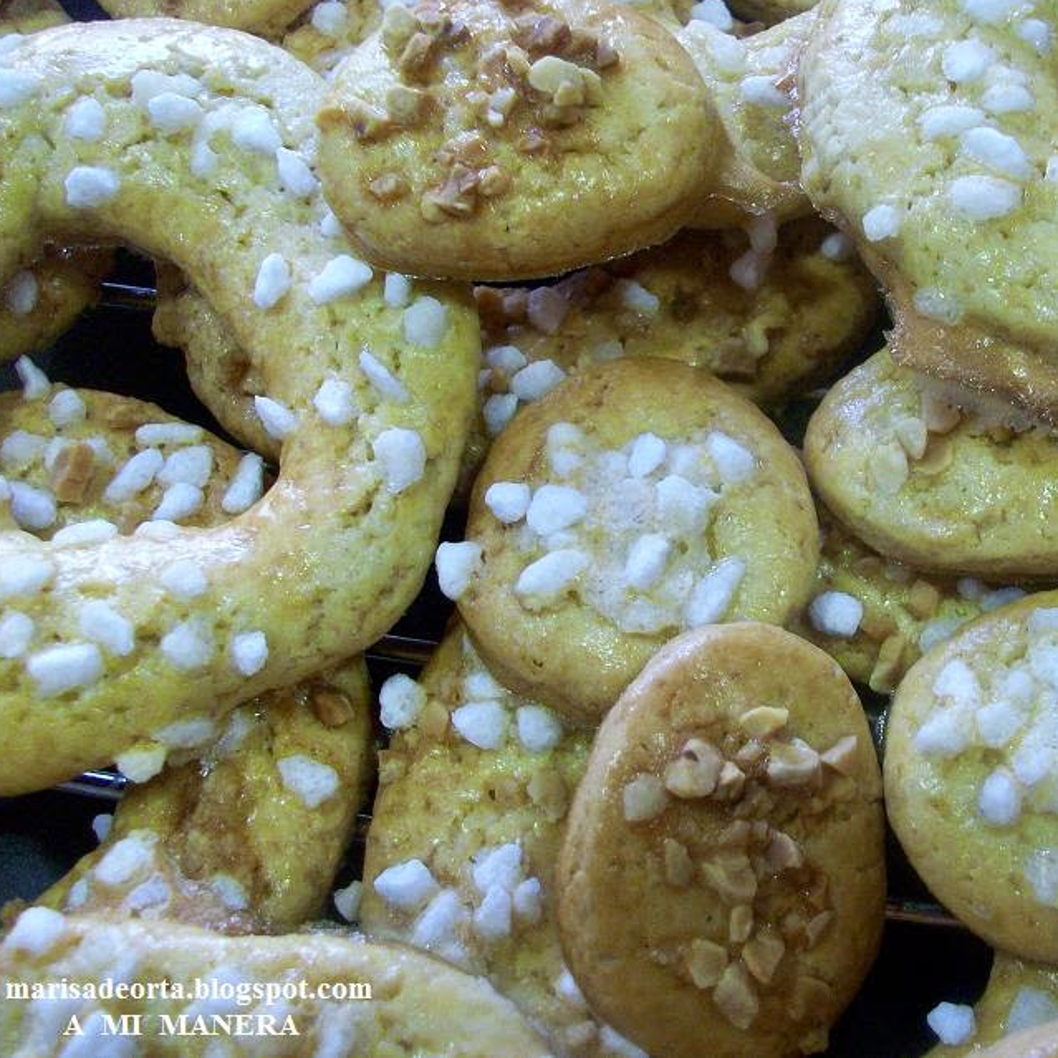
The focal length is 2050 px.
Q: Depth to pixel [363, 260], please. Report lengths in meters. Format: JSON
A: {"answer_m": 0.287}
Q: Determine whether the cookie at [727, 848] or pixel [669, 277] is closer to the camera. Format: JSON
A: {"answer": "cookie at [727, 848]"}
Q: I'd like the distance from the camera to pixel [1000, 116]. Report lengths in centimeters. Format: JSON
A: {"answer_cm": 26.6}
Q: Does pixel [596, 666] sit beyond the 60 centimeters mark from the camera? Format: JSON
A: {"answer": false}
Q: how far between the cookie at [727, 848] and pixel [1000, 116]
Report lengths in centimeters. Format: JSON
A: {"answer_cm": 10.0}
